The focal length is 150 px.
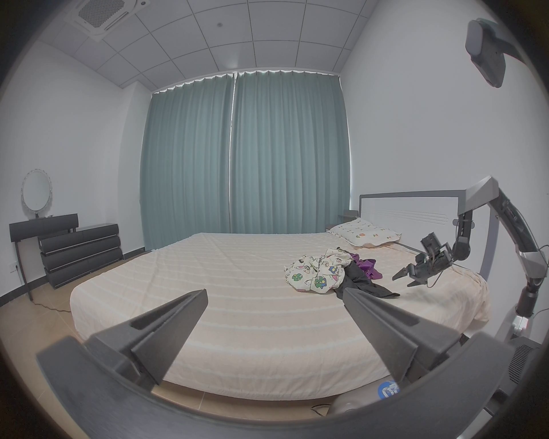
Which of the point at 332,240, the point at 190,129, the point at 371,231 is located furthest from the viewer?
the point at 190,129

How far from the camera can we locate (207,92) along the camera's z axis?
176.7 cm

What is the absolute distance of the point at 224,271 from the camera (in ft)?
2.393

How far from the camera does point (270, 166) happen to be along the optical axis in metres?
1.926

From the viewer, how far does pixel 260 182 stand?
1.954 meters

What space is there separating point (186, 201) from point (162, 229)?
678 mm

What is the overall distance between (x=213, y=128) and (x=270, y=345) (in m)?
2.408

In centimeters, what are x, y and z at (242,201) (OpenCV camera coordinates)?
(-42.2, -24.4, 198.3)

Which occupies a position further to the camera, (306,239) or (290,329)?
(306,239)

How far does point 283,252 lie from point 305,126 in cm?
178.5

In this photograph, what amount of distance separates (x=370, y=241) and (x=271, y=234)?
100.3 cm

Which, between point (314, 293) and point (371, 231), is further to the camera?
point (371, 231)

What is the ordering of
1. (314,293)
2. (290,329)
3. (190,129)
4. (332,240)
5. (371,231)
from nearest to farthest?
(290,329), (314,293), (371,231), (332,240), (190,129)

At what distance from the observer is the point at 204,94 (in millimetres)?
1772

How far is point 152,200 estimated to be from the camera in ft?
6.518

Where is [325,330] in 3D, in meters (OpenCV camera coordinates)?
(0.147, 0.319, 0.349)

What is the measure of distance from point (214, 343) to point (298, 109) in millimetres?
2482

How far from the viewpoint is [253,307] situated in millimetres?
468

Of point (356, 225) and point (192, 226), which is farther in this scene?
point (192, 226)

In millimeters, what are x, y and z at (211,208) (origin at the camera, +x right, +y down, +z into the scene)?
(-875, -152, 2001)

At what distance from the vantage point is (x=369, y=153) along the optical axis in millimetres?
1429

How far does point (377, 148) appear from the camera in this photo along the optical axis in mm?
1273

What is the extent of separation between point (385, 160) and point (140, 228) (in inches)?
140.34
